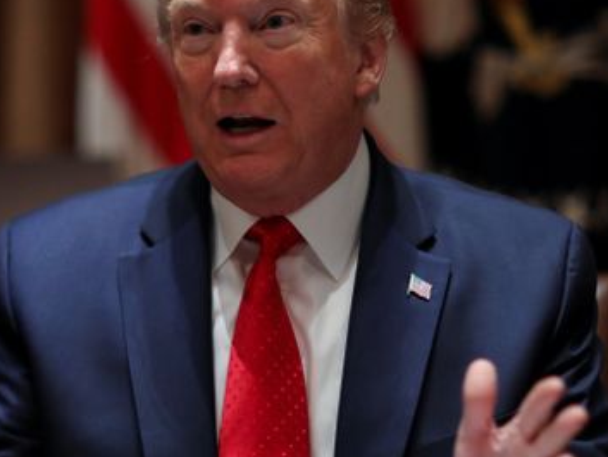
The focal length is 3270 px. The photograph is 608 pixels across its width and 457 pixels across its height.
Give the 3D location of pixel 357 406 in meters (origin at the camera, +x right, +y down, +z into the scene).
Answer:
(0.07, 0.23, 4.22)

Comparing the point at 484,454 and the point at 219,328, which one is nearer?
the point at 484,454

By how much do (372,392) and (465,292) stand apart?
0.93 feet

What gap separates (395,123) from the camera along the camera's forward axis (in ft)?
27.1

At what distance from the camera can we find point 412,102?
327 inches

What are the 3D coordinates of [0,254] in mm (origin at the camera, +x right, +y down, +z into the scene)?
(-441, 38, 4746)

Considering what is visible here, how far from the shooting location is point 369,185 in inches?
185

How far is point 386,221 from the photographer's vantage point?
4.57m

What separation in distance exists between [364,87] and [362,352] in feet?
1.87

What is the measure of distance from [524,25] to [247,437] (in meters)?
4.26

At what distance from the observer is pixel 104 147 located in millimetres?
8172

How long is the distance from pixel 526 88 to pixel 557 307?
3.88 metres

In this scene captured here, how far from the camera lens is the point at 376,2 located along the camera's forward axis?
4.69m

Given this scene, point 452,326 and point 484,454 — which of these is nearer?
point 484,454

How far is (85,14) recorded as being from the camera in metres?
8.75

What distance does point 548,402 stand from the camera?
339cm

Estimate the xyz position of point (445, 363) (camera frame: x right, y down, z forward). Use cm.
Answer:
(19, 18, 432)

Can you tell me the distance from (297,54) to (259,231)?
256 mm

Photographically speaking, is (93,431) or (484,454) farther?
(93,431)

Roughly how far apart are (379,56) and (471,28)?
3.64 meters

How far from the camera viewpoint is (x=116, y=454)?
14.1 ft
